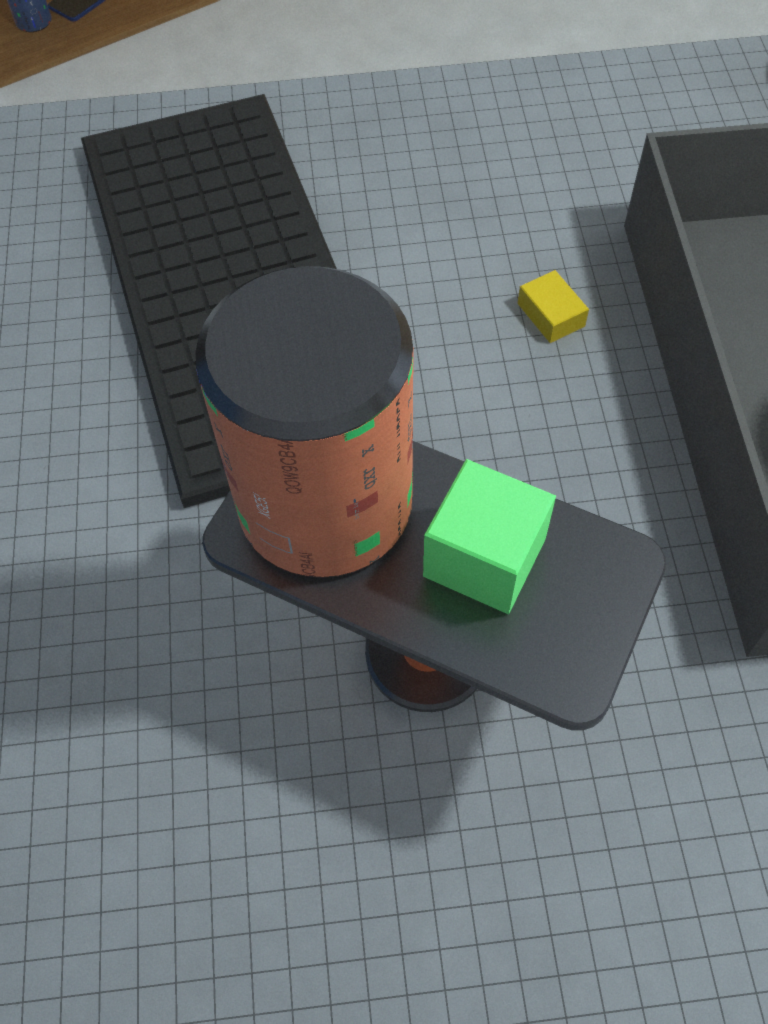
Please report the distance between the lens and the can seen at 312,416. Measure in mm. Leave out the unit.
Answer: 340
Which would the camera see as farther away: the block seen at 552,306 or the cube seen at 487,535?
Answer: block
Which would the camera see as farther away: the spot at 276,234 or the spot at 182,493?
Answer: spot at 276,234
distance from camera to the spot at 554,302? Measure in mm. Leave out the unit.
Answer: 632
